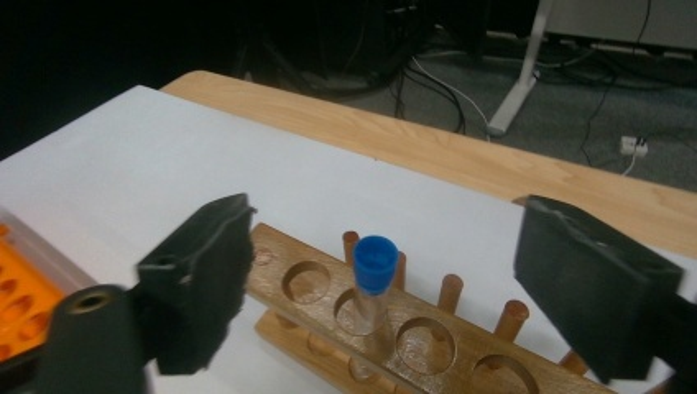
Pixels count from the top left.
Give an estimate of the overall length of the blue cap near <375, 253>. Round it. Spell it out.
two centimetres

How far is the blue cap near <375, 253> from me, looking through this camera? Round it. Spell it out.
thirteen centimetres

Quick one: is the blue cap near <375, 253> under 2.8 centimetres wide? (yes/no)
yes

